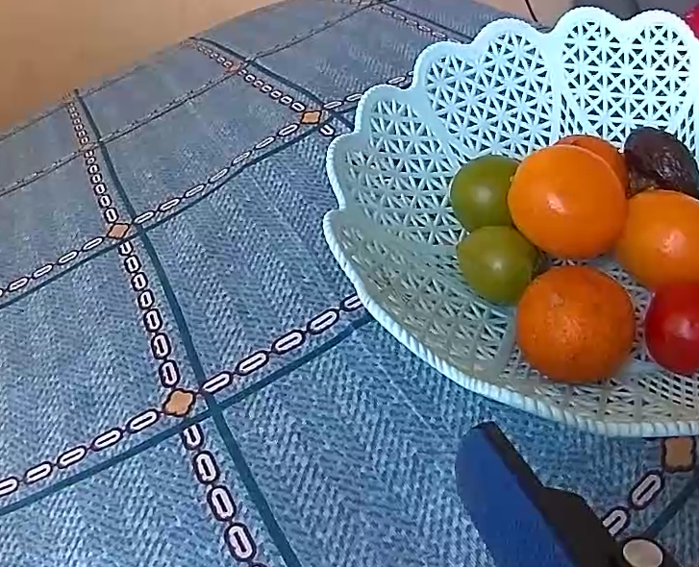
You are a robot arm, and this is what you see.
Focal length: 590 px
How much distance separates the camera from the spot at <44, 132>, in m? 0.437 metres
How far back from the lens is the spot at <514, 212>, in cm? 19.5 centimetres
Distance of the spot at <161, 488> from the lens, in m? 0.189 metres
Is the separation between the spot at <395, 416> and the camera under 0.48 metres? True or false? true
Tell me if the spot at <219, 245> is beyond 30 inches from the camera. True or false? false
